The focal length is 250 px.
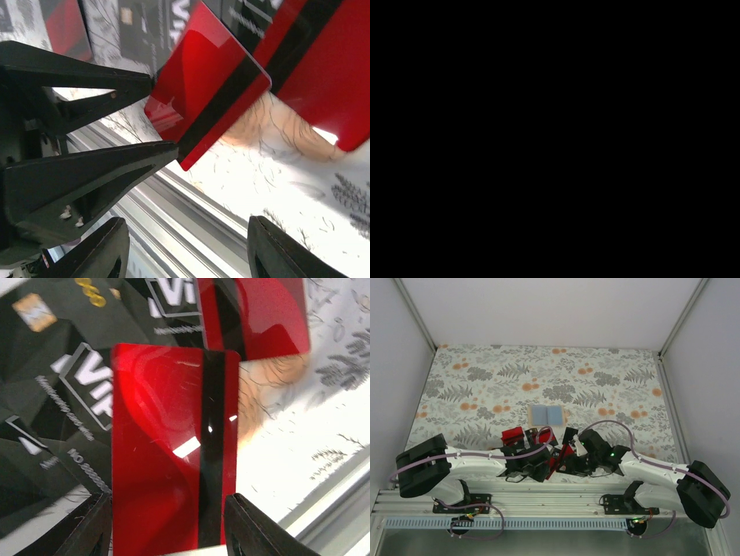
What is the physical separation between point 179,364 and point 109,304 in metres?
0.035

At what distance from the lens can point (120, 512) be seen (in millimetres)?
96

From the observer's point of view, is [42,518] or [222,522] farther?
[222,522]

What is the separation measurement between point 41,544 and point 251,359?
0.102m

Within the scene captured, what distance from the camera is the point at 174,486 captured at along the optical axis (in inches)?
4.03

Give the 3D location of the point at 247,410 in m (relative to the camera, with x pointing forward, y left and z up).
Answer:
(0.115, -0.027, 0.003)

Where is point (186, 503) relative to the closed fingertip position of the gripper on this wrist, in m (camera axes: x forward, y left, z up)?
(0.010, -0.007, -0.002)

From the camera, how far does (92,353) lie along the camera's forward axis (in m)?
0.091

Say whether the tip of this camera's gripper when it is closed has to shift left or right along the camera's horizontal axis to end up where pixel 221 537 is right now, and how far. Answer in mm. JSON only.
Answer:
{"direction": "right", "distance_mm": 22}

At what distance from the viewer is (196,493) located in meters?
0.106

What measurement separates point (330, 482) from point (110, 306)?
13.3 centimetres

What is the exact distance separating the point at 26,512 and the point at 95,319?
0.248 feet

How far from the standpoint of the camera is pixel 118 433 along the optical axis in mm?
94

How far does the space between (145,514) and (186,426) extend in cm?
3.9

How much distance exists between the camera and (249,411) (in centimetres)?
11.5

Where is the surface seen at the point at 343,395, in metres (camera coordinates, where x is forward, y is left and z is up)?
(0.133, -0.080, 0.011)

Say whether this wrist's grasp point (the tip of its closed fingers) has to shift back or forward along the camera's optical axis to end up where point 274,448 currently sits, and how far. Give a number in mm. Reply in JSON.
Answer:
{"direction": "forward", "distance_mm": 25}

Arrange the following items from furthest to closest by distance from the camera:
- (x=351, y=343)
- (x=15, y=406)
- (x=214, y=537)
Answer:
(x=351, y=343) → (x=214, y=537) → (x=15, y=406)

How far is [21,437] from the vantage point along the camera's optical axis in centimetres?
8.4

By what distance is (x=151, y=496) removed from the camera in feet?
0.327

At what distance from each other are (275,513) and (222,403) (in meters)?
0.060

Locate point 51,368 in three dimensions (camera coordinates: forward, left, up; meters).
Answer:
(0.087, 0.048, 0.018)

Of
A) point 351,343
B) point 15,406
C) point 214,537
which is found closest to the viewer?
point 15,406

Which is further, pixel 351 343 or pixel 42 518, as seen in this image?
pixel 351 343

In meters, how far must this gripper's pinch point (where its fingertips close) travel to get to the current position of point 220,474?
0.027

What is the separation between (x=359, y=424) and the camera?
0.450 feet

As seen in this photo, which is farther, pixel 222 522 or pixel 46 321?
pixel 222 522
